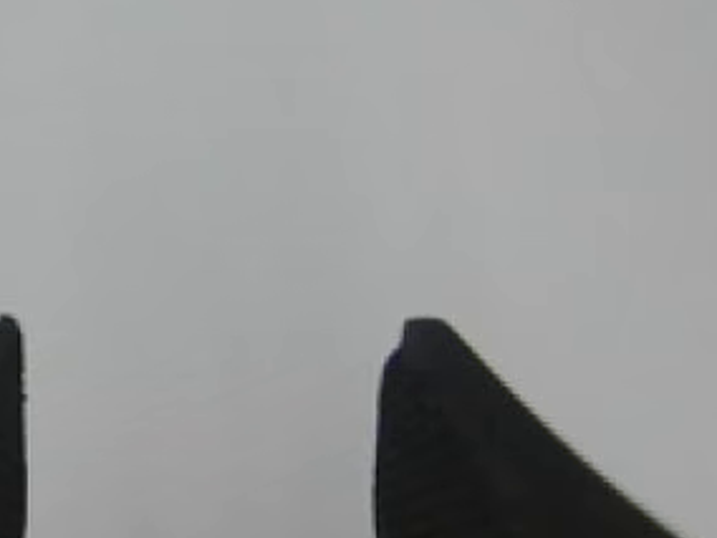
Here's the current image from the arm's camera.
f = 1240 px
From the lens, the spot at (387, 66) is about 42.4 centimeters away.
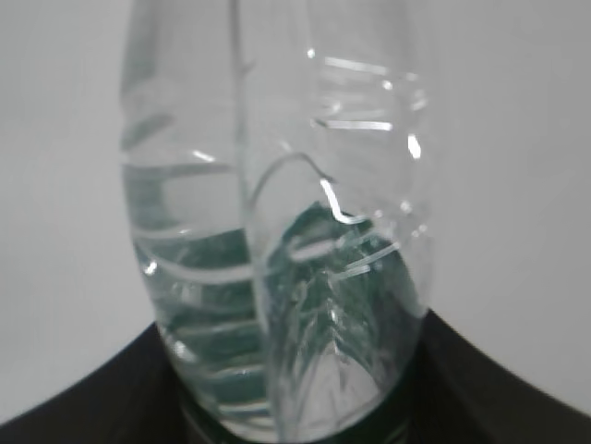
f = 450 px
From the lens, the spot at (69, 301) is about 32.6 centimeters away.
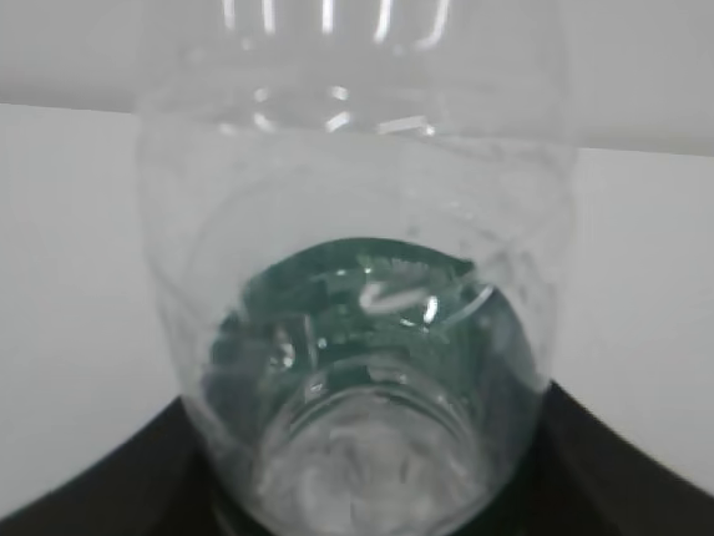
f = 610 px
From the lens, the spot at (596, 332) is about 21.7 centimeters away.
